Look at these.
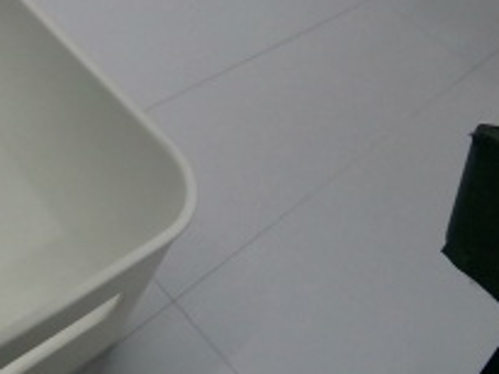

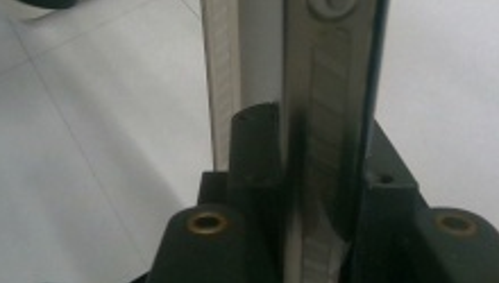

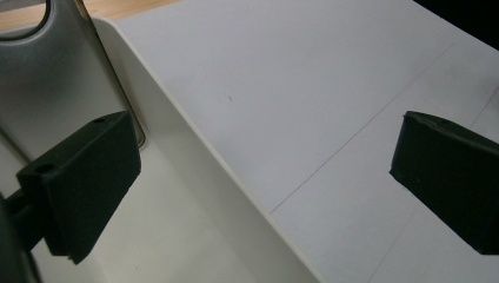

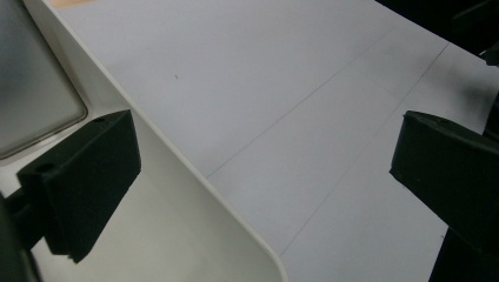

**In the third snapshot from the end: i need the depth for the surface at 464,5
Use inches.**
10.8

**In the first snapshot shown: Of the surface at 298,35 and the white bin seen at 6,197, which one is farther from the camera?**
surface at 298,35

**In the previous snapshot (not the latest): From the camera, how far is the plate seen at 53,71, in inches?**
6.7

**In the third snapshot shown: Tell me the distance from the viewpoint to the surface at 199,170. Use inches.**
6.6

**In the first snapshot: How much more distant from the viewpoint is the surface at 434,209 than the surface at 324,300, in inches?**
2.4

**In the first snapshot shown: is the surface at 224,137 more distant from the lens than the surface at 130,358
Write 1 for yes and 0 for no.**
1

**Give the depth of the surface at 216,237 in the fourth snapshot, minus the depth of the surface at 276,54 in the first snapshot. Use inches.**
-7.4

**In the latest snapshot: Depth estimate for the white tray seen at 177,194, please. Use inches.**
7.2

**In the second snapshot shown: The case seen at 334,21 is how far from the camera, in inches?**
2.2

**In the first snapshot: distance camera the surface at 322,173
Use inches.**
11.9

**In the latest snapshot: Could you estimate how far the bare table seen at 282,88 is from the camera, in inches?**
12.8

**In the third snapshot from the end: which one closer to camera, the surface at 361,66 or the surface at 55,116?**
surface at 361,66

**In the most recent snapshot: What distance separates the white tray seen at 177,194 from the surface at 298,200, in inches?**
4.6

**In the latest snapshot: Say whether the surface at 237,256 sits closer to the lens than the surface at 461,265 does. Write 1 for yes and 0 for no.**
1

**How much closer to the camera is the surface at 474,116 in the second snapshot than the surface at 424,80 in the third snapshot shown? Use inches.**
5.2

